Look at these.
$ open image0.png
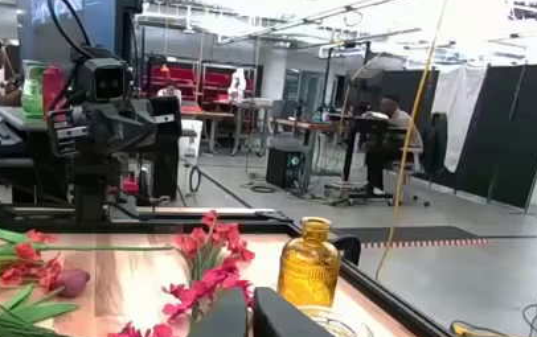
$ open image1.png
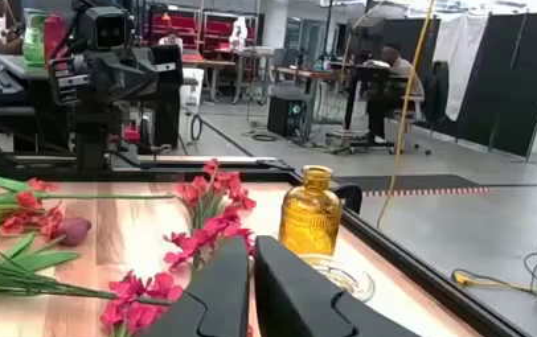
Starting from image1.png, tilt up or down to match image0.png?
up

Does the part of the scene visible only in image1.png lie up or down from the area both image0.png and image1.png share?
down

